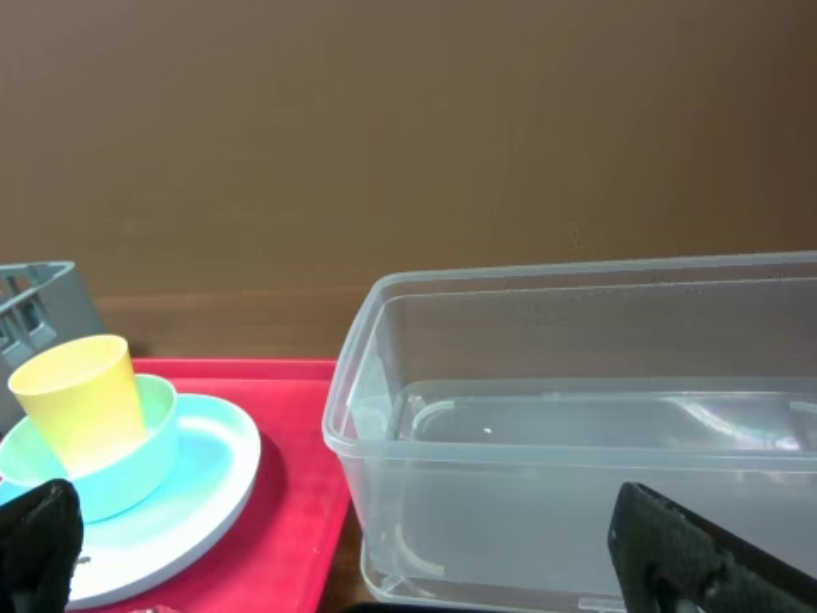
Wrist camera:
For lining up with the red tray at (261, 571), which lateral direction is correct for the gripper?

left

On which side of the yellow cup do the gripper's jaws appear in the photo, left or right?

right

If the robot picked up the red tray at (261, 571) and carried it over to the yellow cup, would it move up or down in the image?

up

